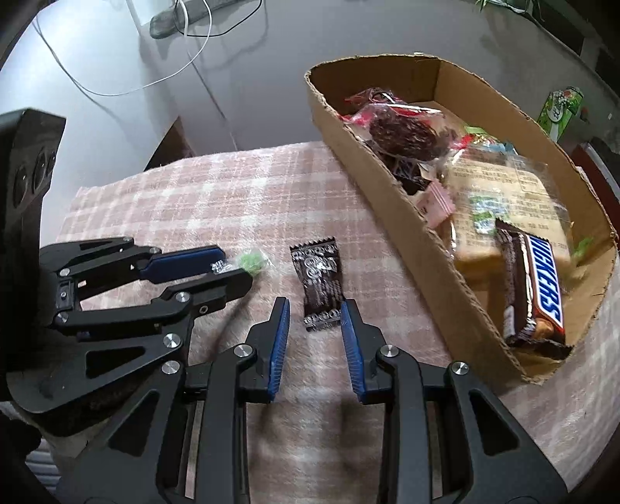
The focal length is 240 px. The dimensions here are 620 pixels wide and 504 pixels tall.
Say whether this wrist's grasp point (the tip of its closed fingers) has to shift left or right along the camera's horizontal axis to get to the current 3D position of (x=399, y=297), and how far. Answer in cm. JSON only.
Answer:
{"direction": "right", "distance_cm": 5.2}

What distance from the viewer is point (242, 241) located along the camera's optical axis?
0.534ft

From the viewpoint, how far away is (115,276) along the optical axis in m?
0.10

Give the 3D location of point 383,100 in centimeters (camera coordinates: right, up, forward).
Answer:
(6.0, 11.9, 16.5)

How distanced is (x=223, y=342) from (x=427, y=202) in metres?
0.14

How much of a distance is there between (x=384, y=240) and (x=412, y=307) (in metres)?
0.05

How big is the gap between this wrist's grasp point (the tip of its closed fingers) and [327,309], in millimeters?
8

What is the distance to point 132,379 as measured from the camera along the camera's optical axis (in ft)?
0.17

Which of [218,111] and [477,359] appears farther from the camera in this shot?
[218,111]

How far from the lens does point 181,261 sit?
12.7 centimetres

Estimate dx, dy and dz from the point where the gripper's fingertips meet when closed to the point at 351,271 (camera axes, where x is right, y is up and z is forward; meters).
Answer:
(0.024, 0.020, 0.016)

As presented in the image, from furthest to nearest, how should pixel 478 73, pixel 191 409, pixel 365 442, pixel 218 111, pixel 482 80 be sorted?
pixel 218 111, pixel 478 73, pixel 482 80, pixel 365 442, pixel 191 409

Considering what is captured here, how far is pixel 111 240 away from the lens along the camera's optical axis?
115mm

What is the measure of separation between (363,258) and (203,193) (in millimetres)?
144

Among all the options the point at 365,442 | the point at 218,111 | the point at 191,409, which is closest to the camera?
the point at 191,409

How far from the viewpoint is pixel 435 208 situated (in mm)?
116

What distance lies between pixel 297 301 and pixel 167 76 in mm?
655

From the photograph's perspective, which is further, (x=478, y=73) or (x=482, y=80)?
(x=478, y=73)

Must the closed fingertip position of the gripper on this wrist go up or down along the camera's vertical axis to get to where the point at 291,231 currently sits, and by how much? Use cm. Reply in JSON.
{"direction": "up", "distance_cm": 4.6}

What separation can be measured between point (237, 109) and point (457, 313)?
0.65 meters

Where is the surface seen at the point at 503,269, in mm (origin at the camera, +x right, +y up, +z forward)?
(95, -12, 89)

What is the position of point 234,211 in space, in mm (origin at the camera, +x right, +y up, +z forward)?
(-59, 26, 176)

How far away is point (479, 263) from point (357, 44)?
0.52m

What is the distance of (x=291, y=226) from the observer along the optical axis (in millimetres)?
164

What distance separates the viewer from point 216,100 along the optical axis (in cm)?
51.2

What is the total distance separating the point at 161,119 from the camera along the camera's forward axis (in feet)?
1.55

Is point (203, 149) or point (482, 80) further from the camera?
point (203, 149)
